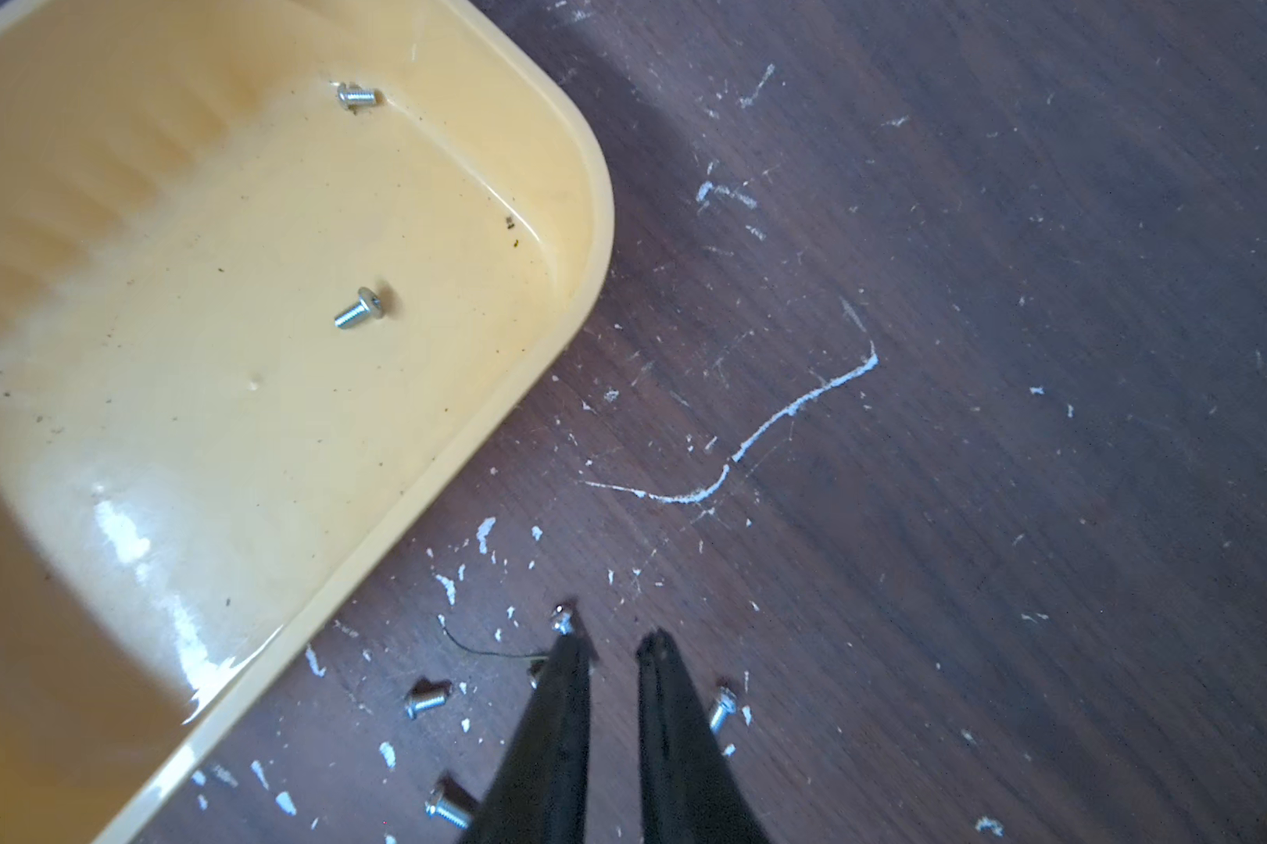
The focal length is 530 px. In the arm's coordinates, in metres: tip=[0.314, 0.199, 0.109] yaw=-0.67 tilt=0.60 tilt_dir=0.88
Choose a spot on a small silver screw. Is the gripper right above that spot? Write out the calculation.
Small silver screw: at (442, 806)
Spot straight below the gripper: (603, 558)
Error right in the image ≈ -0.056 m
Error up in the image ≈ -0.079 m
Image right, in the arm's axes = (cos(yaw), sin(yaw)) = (cos(-0.67), sin(-0.67)) = (0.784, -0.621)
Image up, in the arm's axes = (-sin(yaw), cos(yaw)) = (0.621, 0.784)
Move = error right × image right + error up × image up = -0.056 × (0.784, -0.621) + (-0.079) × (0.621, 0.784) = (-0.093, -0.027) m
Target = tip + move = (0.314, 0.199) + (-0.093, -0.027) = (0.221, 0.172) m
Length of the move = √((-0.093)² + (-0.027)²) = 0.097 m
Lined up (within 0.02 m)? 0.097 ≥ 0.02, so no
